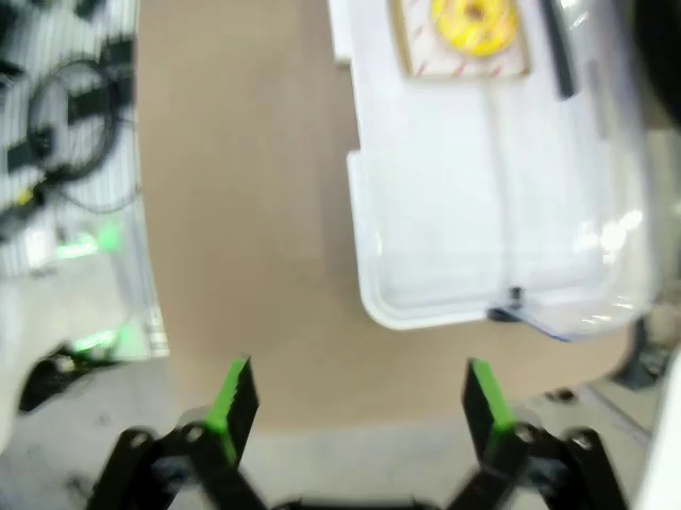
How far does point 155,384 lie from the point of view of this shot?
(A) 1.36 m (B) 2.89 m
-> A
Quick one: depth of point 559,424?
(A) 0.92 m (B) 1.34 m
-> B
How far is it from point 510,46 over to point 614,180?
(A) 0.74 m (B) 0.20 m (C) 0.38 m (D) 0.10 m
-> B
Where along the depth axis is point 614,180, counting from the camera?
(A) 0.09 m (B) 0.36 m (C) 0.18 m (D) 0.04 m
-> B
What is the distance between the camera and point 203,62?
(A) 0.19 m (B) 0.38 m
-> B
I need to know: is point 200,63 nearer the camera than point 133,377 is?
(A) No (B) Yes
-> B
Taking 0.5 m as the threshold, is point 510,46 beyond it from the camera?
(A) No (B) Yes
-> A
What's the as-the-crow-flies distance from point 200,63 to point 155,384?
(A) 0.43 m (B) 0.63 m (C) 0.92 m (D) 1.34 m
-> D
